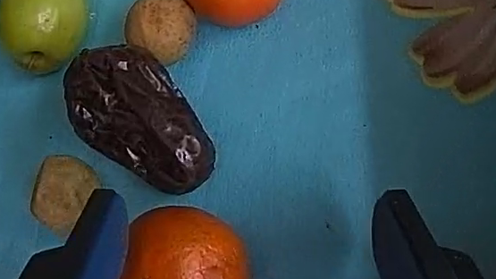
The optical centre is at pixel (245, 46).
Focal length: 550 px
Operator: Determine the vector, in m, from the camera's origin to the large dark date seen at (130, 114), with components along x forward, y right, z down.
Robot: 0.155, -0.033, 0.015
